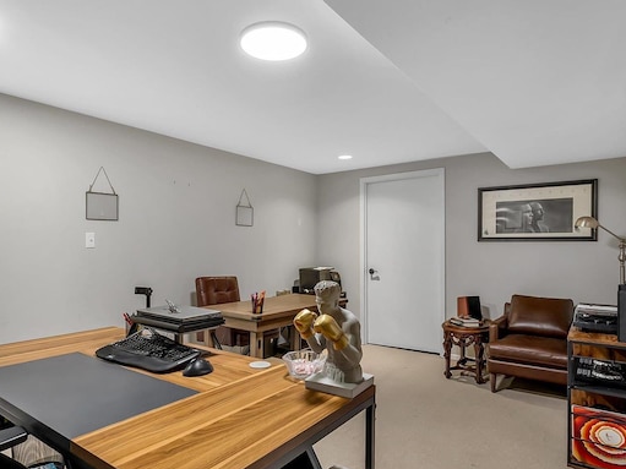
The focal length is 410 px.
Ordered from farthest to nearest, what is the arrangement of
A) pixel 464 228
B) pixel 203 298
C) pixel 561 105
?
pixel 464 228, pixel 203 298, pixel 561 105

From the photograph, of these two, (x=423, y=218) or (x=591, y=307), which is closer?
(x=591, y=307)

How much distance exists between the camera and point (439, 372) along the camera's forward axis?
4.03 metres

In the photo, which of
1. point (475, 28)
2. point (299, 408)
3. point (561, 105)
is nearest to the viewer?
point (299, 408)

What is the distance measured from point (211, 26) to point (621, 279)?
3902mm

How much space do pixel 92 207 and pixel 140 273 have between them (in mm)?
675

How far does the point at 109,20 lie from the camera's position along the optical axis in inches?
68.0

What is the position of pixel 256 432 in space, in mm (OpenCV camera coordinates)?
(-144, 502, 1014)

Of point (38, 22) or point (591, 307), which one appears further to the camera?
point (591, 307)

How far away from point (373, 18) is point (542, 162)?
3229 millimetres

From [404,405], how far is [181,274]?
7.25ft

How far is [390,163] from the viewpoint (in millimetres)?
4929

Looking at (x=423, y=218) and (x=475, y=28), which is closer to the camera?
(x=475, y=28)

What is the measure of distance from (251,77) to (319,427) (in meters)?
1.94

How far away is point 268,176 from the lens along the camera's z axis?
4790 millimetres

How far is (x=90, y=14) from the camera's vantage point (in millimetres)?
1677

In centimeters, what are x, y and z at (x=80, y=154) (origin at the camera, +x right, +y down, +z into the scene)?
(-175, -60, 298)

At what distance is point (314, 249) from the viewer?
18.3 feet

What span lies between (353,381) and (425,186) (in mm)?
3889

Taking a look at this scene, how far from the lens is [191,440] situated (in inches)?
37.7

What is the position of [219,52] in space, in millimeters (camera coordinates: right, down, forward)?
(-466, -906, 2029)

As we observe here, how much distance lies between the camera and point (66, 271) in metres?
2.86

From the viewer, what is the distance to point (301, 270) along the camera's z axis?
194 inches
